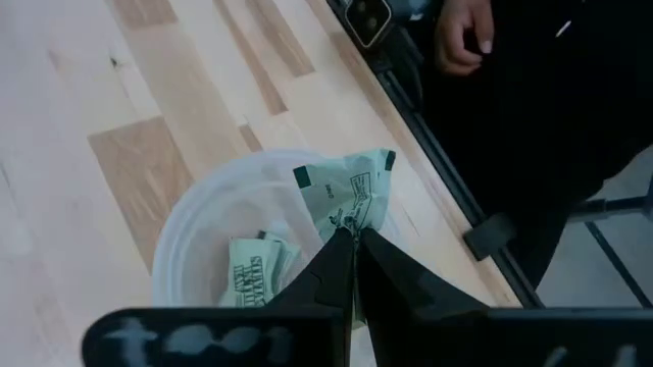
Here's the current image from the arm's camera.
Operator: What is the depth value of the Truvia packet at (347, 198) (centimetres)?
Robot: 11.0 centimetres
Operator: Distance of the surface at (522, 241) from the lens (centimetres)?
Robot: 30.4 centimetres
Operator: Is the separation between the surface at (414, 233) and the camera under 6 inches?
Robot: no
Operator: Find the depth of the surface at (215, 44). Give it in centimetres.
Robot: 25.9 centimetres
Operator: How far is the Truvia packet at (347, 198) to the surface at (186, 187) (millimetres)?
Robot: 141 millimetres
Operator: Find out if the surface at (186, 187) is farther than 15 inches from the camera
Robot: no
